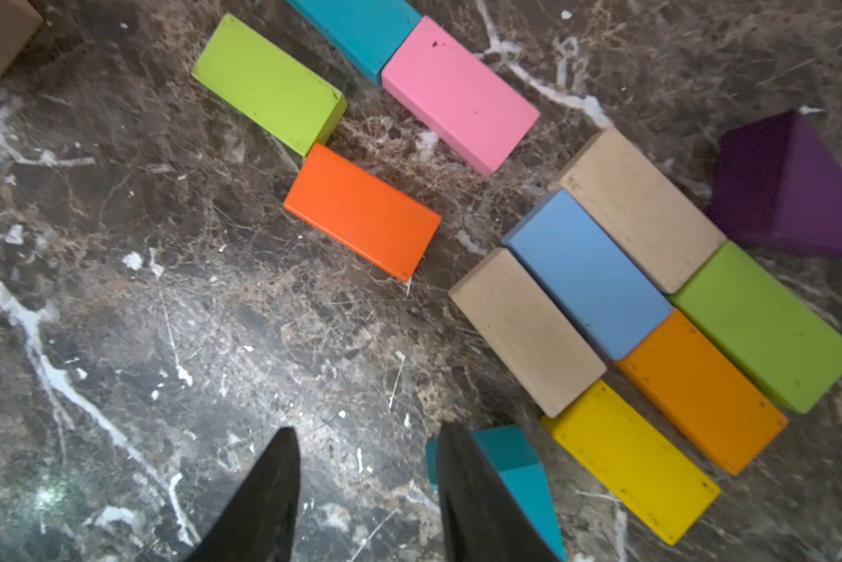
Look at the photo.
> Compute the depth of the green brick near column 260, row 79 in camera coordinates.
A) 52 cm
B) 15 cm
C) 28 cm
B)
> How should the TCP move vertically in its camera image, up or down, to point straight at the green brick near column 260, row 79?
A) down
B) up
B)
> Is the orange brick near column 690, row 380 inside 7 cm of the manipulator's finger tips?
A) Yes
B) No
B)
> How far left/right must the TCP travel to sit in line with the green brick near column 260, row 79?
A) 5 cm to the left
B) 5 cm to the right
A)
